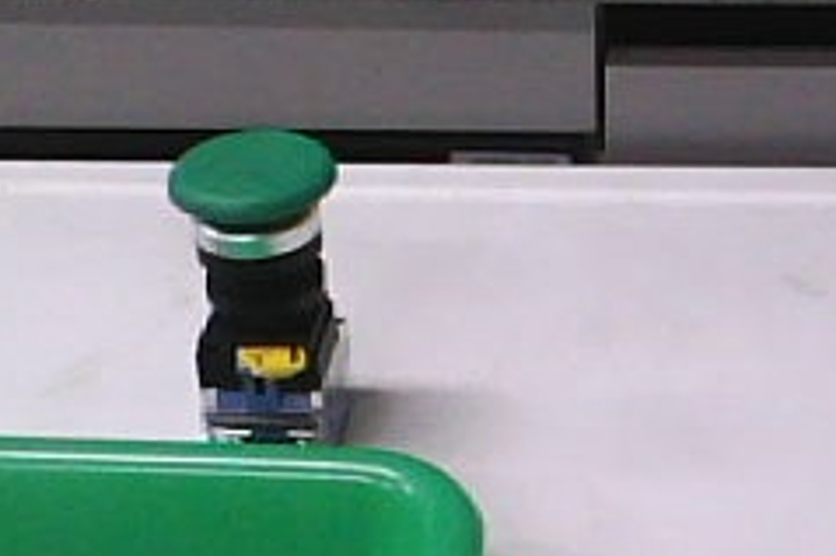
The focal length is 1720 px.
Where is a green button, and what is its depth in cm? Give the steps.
Pixel: (253, 180)
Endpoints: (169, 180), (334, 180)
Size in the image = 334 - 169 = 165 px
Physical size ≈ 3.7 cm
Depth = focal length · physical size / size in the image = 1720 · 3.7 / 165 = 38.6 cm
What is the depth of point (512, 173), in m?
0.549
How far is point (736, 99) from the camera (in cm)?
54.5
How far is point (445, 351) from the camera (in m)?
0.463
